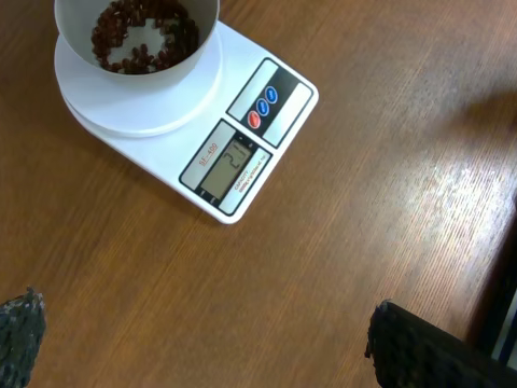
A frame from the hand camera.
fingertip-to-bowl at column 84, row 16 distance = 278 mm
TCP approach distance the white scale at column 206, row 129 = 225 mm
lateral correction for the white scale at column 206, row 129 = Left by 5 mm
